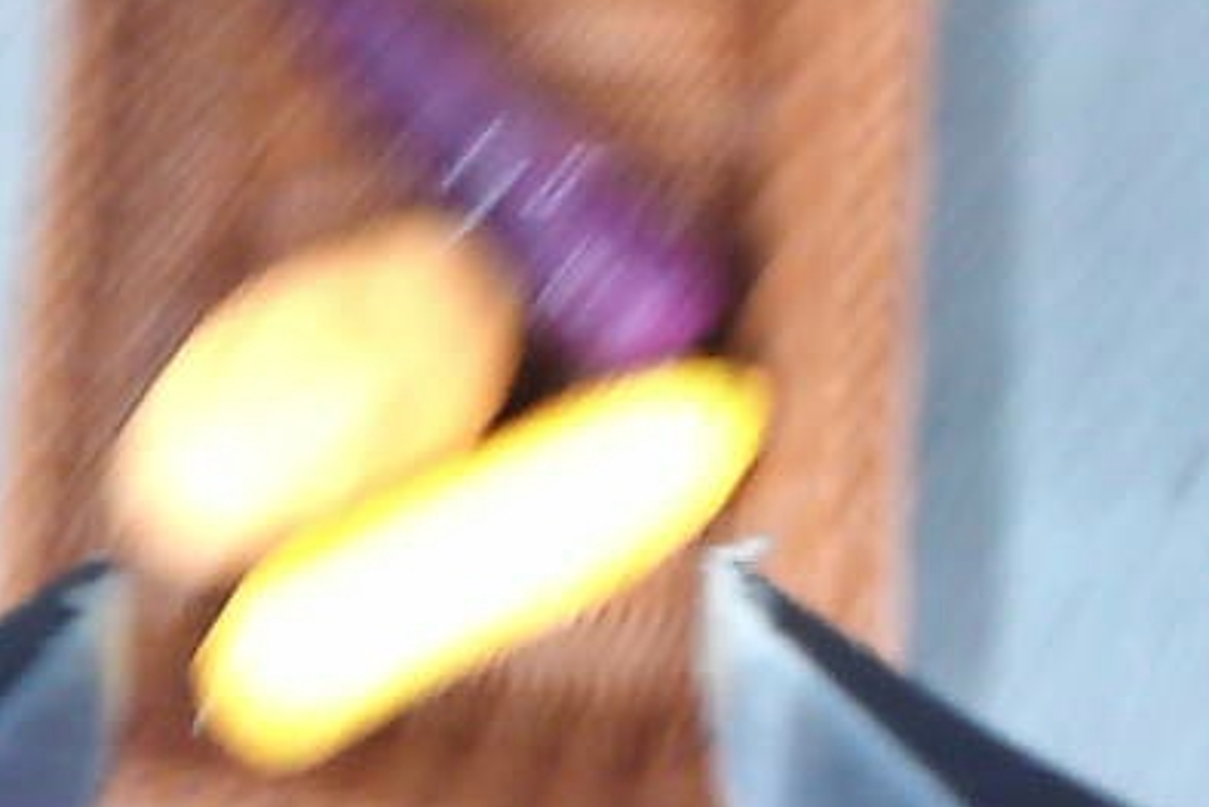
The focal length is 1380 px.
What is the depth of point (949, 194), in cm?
32.2
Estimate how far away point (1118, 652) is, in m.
0.297
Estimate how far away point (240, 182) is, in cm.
35.9
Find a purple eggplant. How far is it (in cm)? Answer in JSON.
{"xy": [630, 283], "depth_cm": 29.0}
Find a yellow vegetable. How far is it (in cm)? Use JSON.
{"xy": [526, 529], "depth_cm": 28.9}
